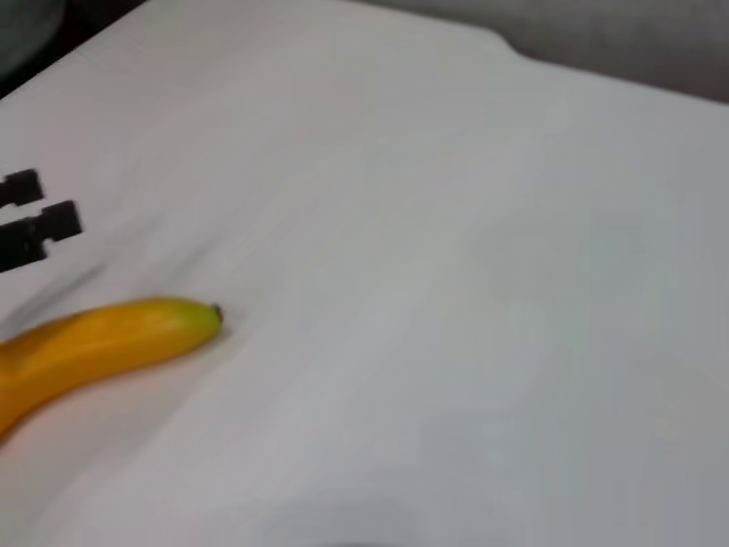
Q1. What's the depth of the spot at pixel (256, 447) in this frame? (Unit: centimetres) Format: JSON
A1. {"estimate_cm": 36.4}

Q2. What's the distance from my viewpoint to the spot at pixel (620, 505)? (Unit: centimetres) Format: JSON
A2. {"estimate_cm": 30.5}

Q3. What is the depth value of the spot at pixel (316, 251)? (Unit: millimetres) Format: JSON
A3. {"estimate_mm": 457}

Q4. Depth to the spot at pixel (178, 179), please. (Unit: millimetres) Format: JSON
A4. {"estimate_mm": 547}

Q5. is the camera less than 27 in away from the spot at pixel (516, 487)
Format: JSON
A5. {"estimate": true}

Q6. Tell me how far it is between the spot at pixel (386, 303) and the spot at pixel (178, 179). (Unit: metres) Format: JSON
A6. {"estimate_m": 0.230}

